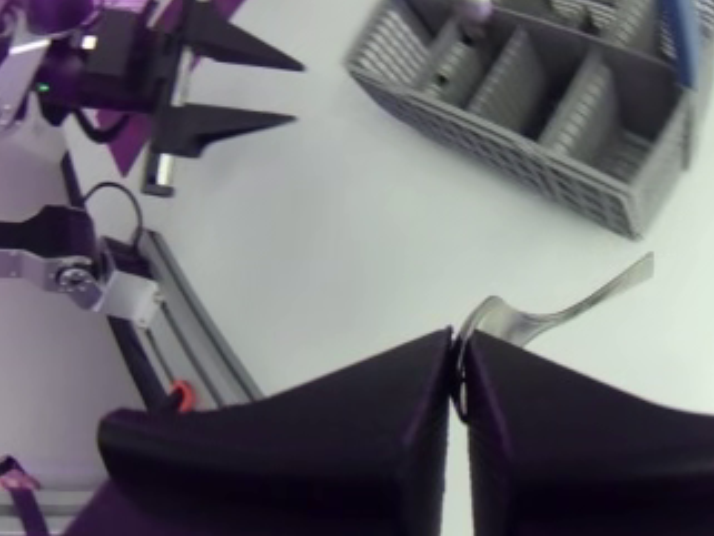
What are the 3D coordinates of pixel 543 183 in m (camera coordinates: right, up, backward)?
(0.121, 0.055, -0.310)

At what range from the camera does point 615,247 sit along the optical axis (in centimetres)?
31.6

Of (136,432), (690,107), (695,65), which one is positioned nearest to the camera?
(136,432)

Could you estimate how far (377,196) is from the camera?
0.439 m

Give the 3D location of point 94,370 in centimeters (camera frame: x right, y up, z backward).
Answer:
(-96.3, -38.5, -163.7)

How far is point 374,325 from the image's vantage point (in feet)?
1.355

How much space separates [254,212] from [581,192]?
0.346 m

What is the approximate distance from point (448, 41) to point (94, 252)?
1.306 feet

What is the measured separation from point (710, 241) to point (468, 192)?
19.0cm

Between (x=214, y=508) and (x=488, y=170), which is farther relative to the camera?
(x=488, y=170)

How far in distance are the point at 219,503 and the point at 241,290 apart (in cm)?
47.9

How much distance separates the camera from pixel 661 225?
0.986 ft

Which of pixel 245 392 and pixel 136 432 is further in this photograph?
pixel 245 392

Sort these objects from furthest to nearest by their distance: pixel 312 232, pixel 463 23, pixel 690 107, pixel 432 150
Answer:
1. pixel 312 232
2. pixel 432 150
3. pixel 463 23
4. pixel 690 107

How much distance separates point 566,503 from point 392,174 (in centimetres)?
40.7

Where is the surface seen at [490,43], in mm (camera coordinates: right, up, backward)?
(86, 151, -308)

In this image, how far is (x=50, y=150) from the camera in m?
2.127

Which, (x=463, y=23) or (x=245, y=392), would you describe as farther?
(x=245, y=392)

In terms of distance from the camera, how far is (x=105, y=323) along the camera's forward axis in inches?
73.41

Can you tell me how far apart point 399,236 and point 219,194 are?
24.9cm

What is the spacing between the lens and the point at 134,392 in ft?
5.616

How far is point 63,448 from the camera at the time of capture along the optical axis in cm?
128.7

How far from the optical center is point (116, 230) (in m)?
0.688
